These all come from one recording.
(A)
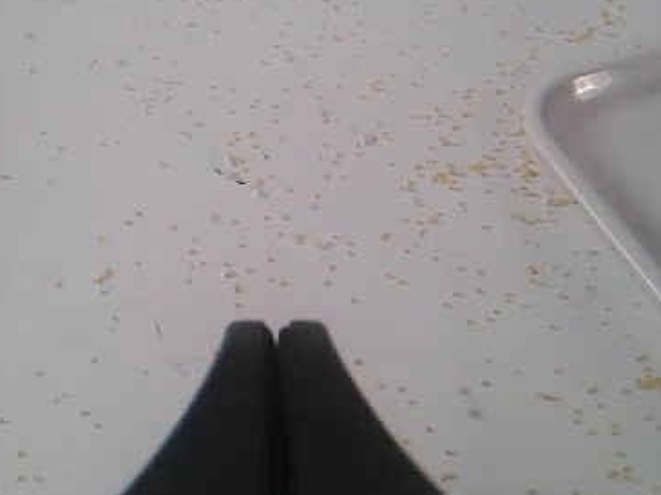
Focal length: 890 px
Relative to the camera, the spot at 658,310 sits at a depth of 11.3 inches.
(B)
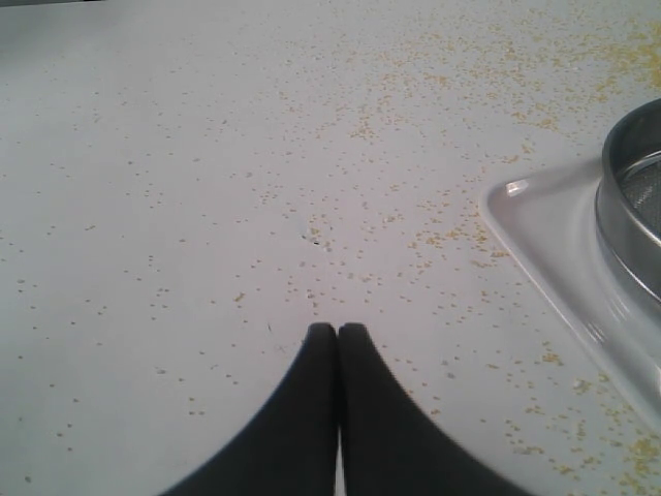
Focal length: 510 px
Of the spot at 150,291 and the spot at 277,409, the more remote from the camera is the spot at 150,291.
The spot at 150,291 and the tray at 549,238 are 9.6 inches apart.
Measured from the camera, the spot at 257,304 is 11.7 inches away.
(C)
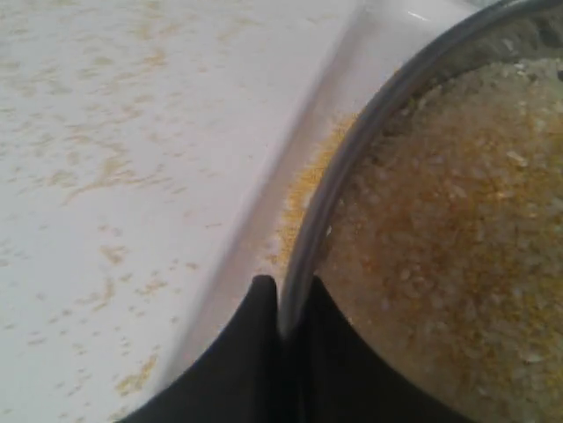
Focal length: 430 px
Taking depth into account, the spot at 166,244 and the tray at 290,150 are 2.9 inches apart.
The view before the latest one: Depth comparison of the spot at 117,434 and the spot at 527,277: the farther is the spot at 527,277.
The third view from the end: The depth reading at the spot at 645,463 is 10.1 inches.
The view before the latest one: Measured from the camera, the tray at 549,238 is 12.4 inches away.
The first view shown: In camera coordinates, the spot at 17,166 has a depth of 13.1 inches.
